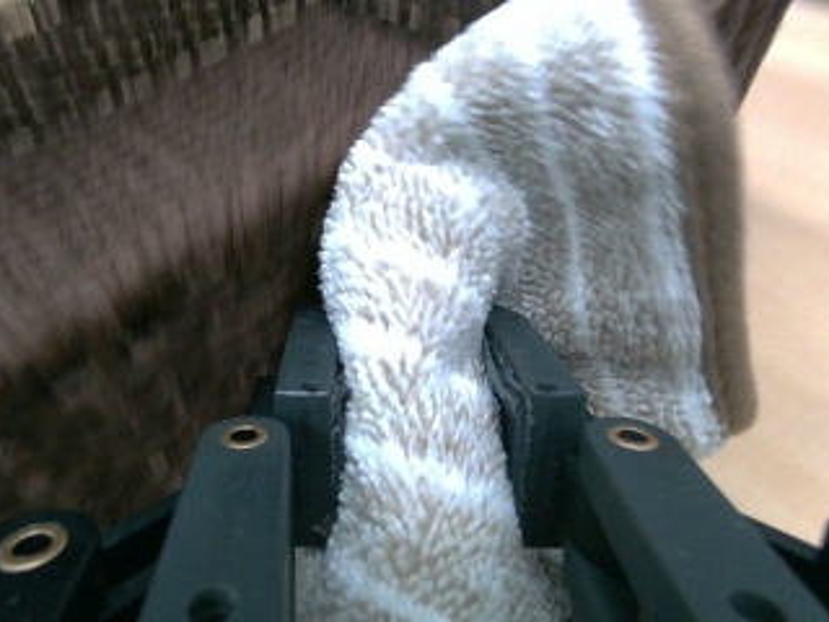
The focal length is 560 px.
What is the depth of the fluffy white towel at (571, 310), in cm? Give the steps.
Actual size ≈ 6.9 cm
Edge pixels: (327, 310), (742, 310)
Size in the image = 742 - 327 = 415 px
Depth = focal length * actual size / size in the image = 560 * 6.9 / 415 = 9.3 cm
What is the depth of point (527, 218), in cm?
9.6
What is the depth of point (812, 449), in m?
0.176
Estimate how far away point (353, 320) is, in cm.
8.8
